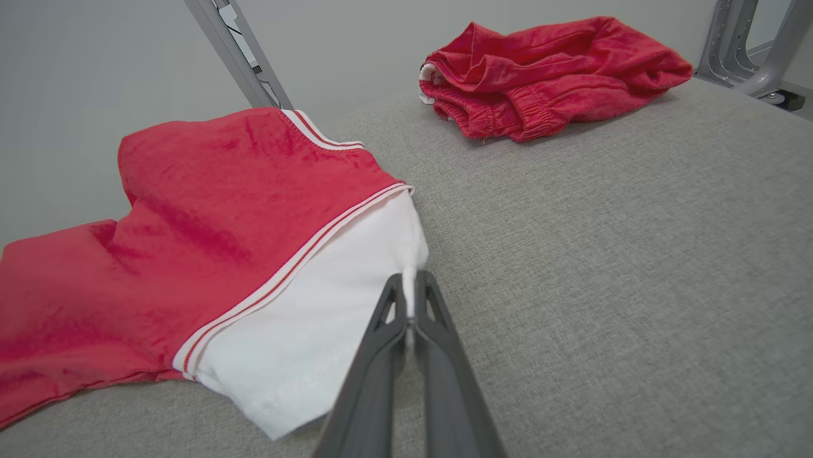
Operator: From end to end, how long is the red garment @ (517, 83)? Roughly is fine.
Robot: 8 inches
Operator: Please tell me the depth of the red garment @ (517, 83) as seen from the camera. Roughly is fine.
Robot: 8 inches
